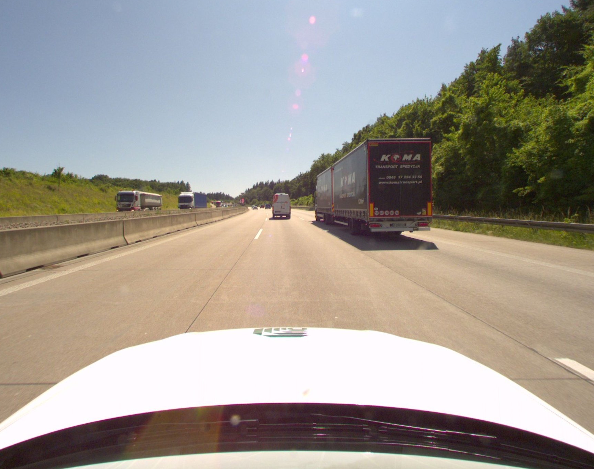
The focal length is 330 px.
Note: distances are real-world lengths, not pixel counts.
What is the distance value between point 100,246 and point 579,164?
19413mm

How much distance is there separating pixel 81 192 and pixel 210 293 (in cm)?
6286

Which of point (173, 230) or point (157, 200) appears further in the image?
point (157, 200)

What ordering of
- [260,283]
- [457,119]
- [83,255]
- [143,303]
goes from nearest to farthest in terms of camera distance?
[143,303], [260,283], [83,255], [457,119]

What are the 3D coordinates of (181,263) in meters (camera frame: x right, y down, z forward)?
(-3.12, 0.75, 8.79)

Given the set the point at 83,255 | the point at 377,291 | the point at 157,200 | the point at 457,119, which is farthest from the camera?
the point at 157,200

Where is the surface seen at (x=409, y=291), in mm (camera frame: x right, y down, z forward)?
(1916, 947, 6011)

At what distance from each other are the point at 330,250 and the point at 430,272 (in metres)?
4.02

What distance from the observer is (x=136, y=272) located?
766cm

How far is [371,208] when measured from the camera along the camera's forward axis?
12.3 m

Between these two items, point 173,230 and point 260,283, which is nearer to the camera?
point 260,283

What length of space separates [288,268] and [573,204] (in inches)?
598

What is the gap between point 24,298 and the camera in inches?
219

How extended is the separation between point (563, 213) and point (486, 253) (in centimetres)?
1015

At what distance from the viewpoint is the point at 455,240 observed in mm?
14105

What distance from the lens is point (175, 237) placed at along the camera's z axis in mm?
16468

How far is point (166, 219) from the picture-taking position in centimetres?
1793

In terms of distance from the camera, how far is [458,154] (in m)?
26.1

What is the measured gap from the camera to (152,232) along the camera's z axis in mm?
15743

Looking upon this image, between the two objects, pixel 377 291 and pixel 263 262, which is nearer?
pixel 377 291

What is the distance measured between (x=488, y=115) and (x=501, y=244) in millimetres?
14722

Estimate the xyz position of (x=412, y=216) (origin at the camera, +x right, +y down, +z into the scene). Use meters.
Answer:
(4.15, -0.68, 12.38)

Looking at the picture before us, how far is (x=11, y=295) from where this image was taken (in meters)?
5.69
